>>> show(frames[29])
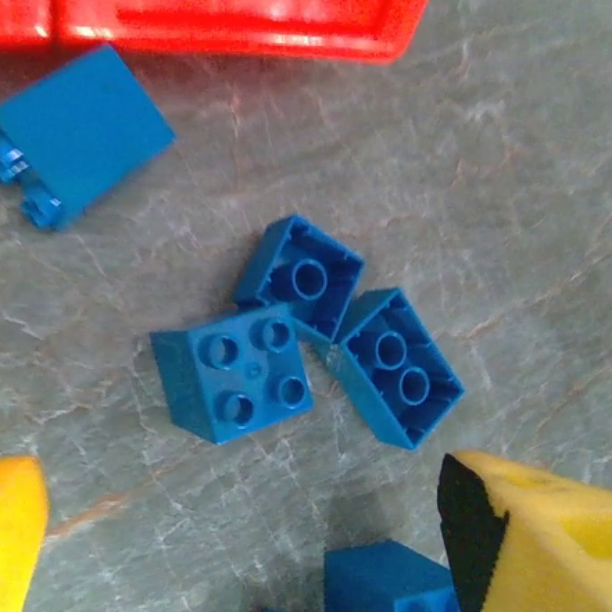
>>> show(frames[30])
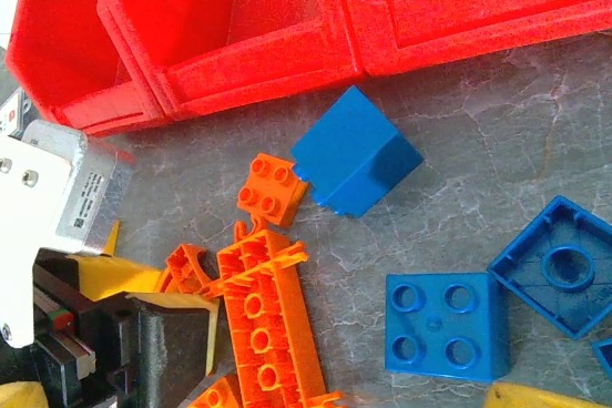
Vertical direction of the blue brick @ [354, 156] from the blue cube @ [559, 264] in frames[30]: up
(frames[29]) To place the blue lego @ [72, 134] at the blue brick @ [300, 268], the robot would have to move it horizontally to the right in the image.
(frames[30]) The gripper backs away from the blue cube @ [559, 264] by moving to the left.
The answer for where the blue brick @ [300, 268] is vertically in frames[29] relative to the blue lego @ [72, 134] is down.
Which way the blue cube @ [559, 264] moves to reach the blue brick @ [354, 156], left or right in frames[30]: left.
